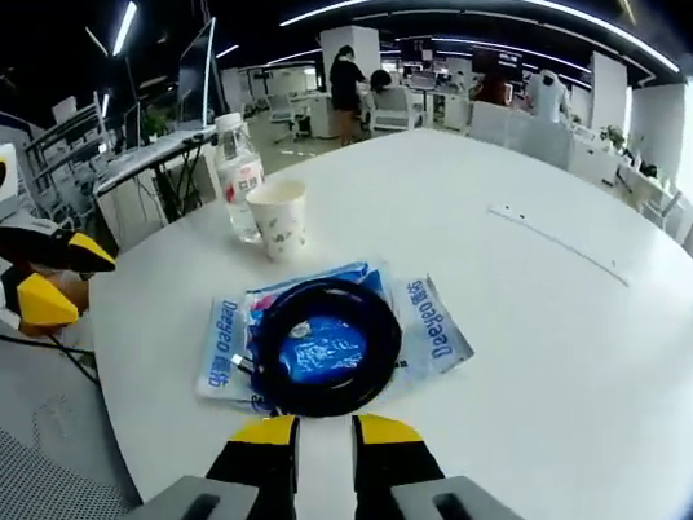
(1) How wide is the paper cup seen at 283,224, so I know how far to open the claw?
Solution: about 2.1 inches
